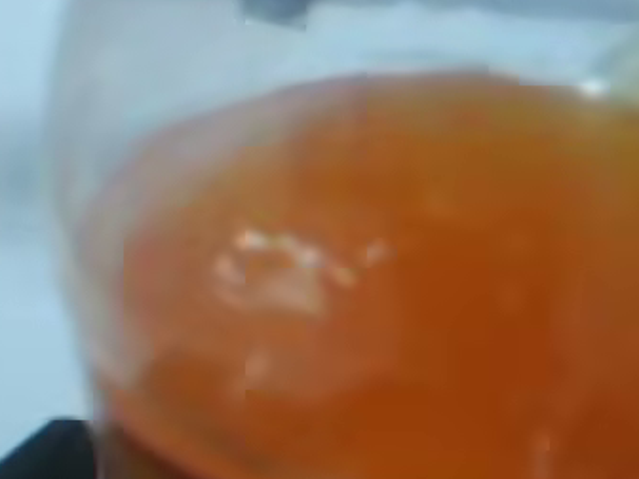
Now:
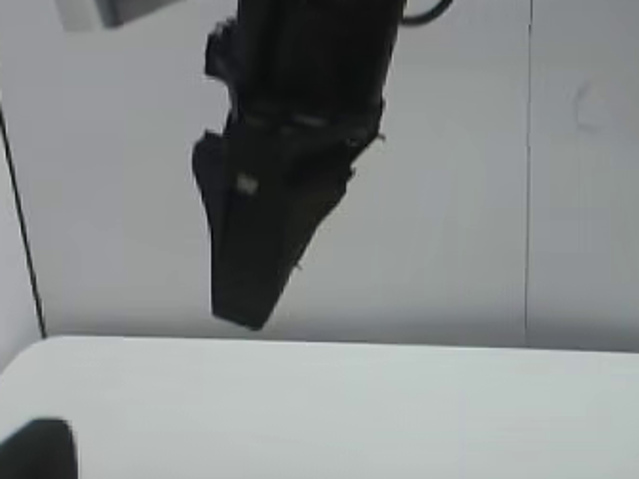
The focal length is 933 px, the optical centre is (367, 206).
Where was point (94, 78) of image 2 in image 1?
out of view
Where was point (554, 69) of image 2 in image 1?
out of view
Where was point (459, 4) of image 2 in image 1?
out of view
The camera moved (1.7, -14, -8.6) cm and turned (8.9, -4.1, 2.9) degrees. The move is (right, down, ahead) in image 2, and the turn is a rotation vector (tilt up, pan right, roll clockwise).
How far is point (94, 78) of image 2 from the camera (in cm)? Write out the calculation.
In image 1: out of view, so can't triangulate
Depth by eye ~ 73.2 cm
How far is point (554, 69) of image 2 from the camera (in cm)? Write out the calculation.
In image 1: out of view, so can't triangulate
Depth by eye ~ 68.6 cm
